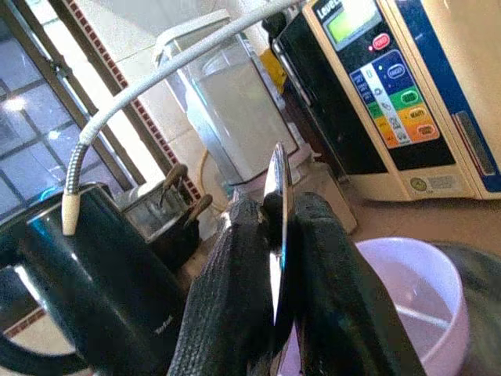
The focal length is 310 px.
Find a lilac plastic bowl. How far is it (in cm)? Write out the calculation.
Position in the image: (419, 277)
Endpoints: (396, 238), (462, 360)
Apparent span = √((462 − 396)² + (360 − 238)²) = 139 px
Physical span ≈ 10.2 cm
Distance = focal length × physical span ÷ apparent span = 310 × 10.2 ÷ 139 = 22.7 cm
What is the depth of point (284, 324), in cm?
7.0
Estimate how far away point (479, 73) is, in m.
0.27
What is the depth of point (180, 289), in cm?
44.7
